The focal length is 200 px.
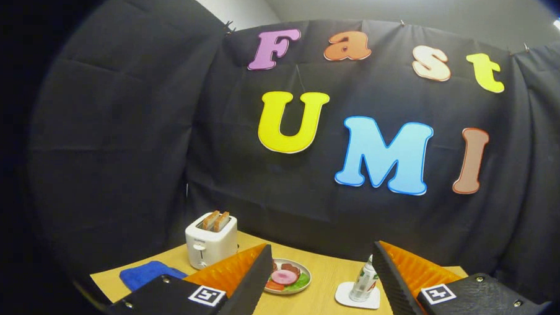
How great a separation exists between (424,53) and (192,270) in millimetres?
1334

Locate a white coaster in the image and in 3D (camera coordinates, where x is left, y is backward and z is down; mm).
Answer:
(344, 295), at (-163, -450, 473)

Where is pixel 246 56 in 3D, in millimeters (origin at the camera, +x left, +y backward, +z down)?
(232, -1053, -677)

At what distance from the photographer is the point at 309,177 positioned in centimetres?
82.6

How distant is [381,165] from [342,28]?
0.833 meters

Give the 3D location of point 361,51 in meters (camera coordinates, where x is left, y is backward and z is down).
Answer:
(-0.344, -0.771, -0.575)

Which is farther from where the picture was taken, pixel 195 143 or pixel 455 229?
pixel 195 143

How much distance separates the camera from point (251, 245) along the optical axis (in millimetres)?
802

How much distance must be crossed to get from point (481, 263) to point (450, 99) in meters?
0.875

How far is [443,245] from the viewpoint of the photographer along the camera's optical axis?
547 millimetres

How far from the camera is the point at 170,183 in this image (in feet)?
3.410

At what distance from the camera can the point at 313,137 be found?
2.735 feet

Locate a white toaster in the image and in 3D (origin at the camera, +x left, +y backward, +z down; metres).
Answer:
(210, 240), at (0.206, -0.506, 0.257)

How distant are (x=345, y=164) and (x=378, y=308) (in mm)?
609

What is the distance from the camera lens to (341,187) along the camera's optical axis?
763 millimetres

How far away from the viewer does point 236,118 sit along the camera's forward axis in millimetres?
1022

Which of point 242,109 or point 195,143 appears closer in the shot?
point 242,109

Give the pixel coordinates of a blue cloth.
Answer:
(148, 274)

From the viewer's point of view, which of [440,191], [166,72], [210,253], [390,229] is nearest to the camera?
[210,253]

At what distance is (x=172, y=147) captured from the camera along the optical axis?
1.021m
